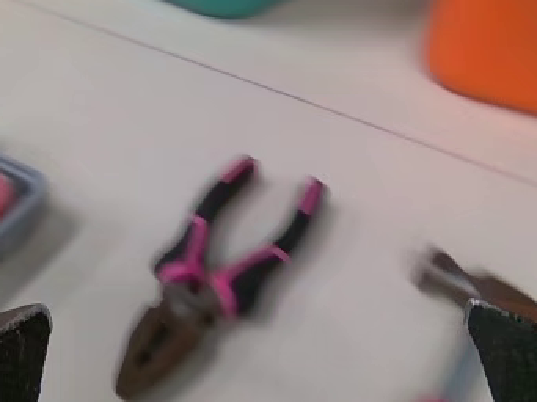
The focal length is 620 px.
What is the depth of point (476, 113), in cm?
41.3
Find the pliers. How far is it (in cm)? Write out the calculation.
Pixel: (201, 297)
Endpoints: (168, 251), (252, 312)
Apparent size = √((252 − 168)² + (312 − 251)²) = 104 px
Actual size ≈ 4.7 cm
Depth = focal length × actual size ÷ apparent size = 620 × 4.7 ÷ 104 = 28.0 cm
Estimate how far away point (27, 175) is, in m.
0.30
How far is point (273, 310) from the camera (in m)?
0.27
